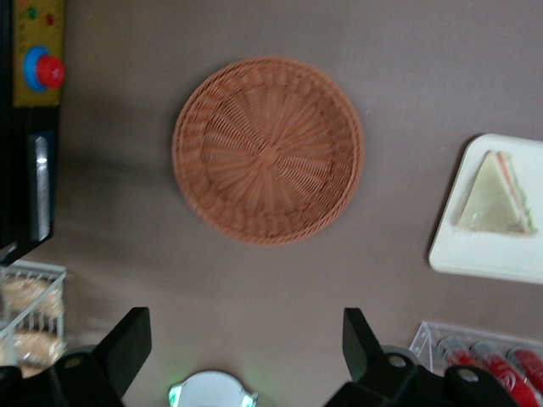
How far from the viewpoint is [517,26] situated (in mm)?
501

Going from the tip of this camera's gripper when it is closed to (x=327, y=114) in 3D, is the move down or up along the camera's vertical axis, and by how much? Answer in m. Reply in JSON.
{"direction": "up", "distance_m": 0.198}

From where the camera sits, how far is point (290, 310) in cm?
67.7

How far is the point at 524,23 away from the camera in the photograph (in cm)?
50.0

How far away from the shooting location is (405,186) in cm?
58.8

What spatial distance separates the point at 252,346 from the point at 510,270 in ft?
1.80

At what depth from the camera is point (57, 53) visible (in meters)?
0.47

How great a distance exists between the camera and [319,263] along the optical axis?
2.098ft

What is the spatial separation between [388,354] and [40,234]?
1.733ft

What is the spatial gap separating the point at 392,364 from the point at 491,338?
785 mm

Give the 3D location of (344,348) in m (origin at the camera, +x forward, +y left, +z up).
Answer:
(0.146, -0.031, -0.063)

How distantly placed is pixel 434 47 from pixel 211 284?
566 millimetres

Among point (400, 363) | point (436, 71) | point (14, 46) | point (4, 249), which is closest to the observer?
point (400, 363)

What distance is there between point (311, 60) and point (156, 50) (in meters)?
0.24

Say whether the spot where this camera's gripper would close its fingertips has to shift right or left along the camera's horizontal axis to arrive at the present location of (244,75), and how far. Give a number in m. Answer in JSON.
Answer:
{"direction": "left", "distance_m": 0.031}

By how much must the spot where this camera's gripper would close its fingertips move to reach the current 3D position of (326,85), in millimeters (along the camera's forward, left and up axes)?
(308, -87, 229)

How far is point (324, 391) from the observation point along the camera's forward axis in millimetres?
758

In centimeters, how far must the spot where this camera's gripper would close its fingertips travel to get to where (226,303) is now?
53.1

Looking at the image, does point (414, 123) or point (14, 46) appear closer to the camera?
point (14, 46)

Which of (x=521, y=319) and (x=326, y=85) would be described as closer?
(x=326, y=85)

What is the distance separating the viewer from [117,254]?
24.56 inches

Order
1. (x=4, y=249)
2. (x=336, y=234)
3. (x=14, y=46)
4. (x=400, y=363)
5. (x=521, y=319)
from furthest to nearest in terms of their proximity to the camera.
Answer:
(x=521, y=319)
(x=336, y=234)
(x=4, y=249)
(x=14, y=46)
(x=400, y=363)

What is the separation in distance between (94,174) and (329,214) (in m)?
0.41

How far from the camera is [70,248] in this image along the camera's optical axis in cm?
61.7

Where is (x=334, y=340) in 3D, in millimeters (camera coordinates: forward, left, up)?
(707, -131, -285)

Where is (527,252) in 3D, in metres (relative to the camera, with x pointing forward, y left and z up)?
(0.637, -0.494, -0.086)

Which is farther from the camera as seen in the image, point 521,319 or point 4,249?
point 521,319
